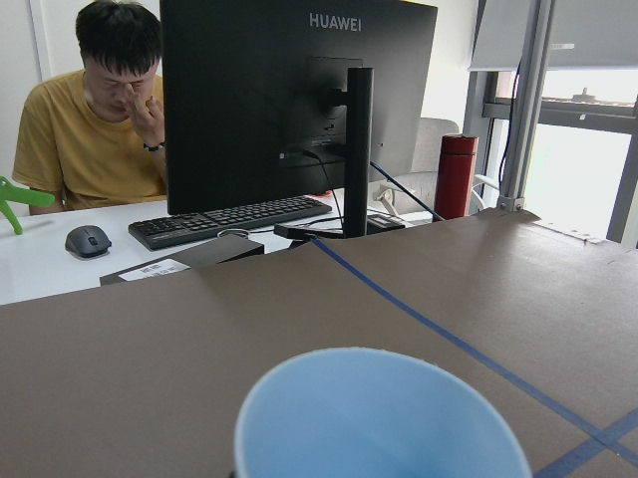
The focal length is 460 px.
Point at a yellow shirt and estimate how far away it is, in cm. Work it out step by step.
Location: (81, 154)
Edge pixels: (75, 72), (91, 207)
Size in the image = sqrt((91 - 75)^2 + (207 - 72)^2) = 136 px
True size ≈ 29.9 cm
Depth = focal length * true size / size in the image = 460 * 29.9 / 136 = 101.1 cm
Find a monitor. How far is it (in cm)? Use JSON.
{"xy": [253, 69], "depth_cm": 63.6}
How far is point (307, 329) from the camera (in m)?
0.414
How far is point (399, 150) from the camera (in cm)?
89.1
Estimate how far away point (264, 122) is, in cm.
67.7
